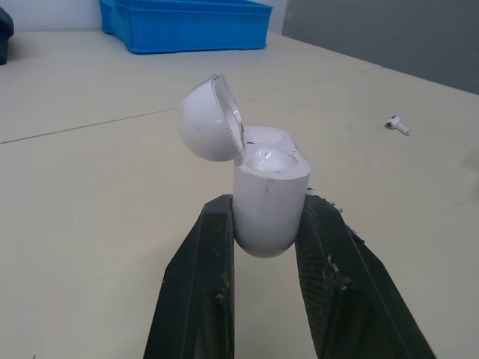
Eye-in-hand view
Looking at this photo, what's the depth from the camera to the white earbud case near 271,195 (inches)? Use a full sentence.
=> The white earbud case near 271,195 lies at roughly 2.9 in from the camera.
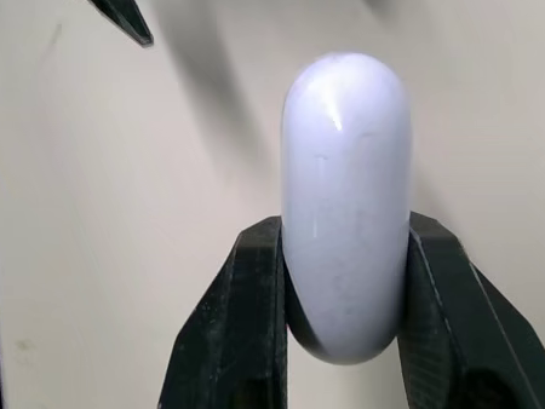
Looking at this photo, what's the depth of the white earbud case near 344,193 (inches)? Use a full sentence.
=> The white earbud case near 344,193 lies at roughly 2.7 in from the camera.
